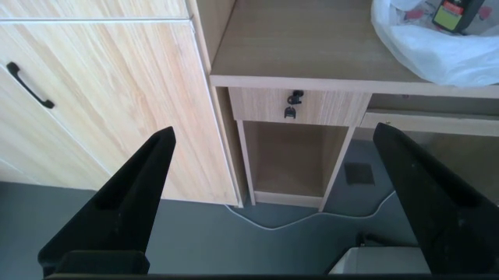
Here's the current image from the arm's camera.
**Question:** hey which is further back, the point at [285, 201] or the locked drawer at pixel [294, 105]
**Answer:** The point at [285, 201].

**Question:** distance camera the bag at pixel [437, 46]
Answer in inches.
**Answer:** 17.7in.

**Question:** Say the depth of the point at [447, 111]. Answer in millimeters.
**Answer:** 583mm.

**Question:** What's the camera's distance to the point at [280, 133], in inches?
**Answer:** 45.0in.

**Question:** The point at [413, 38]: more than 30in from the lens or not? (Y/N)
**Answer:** N.

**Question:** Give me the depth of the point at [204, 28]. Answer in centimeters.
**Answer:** 44.6cm.

